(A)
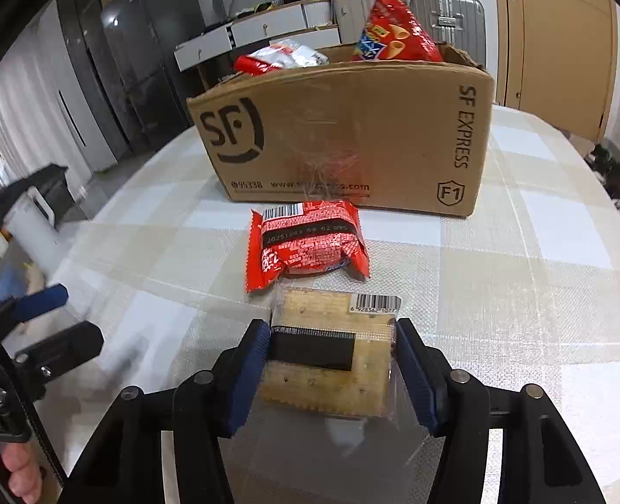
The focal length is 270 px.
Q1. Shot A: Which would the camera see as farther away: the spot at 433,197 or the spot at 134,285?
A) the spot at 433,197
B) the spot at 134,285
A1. B)

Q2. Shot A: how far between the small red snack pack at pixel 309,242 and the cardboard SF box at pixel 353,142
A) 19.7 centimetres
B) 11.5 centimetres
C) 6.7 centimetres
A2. C)

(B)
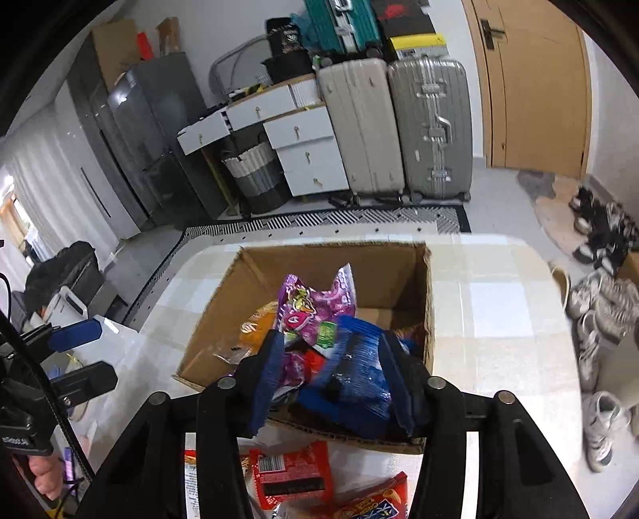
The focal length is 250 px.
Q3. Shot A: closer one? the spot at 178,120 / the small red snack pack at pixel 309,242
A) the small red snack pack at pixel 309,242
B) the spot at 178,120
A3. A)

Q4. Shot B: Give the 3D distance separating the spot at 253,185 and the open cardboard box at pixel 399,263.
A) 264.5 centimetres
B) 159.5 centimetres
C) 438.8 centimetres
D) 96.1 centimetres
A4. B)

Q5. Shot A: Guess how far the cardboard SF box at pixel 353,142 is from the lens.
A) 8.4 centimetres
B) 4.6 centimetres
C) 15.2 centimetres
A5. C)

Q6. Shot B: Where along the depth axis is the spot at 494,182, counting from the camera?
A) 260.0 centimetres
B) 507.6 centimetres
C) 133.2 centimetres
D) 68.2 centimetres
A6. C)

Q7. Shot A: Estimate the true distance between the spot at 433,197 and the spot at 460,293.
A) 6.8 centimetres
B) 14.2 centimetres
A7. A)

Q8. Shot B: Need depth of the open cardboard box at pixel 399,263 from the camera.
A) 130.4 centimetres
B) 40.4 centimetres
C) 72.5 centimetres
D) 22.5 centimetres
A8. D)

